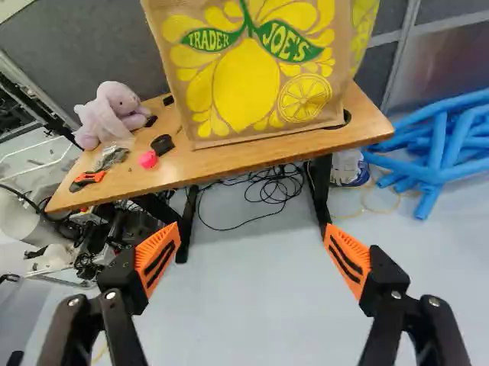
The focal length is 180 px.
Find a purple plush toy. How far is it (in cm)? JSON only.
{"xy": [110, 115], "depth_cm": 62.5}
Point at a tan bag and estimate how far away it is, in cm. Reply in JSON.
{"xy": [253, 84], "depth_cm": 43.8}
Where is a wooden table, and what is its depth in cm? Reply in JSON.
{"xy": [237, 162], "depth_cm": 47.4}
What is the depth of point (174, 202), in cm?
138.2
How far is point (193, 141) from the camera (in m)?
0.53
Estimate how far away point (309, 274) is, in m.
0.89
